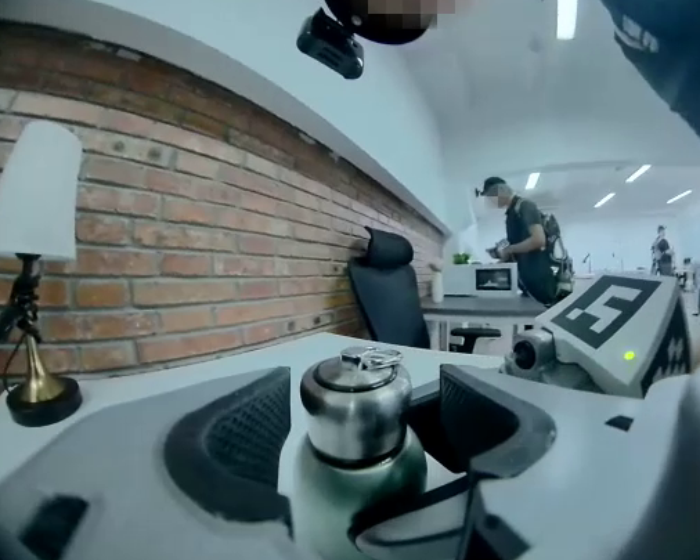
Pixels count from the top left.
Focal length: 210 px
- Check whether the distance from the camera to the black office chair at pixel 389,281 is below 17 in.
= No
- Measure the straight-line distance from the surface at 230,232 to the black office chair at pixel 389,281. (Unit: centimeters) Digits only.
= 64.0
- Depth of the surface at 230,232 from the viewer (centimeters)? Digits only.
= 48.8
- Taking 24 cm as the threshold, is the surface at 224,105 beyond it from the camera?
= Yes
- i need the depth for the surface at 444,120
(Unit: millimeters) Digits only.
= 2179
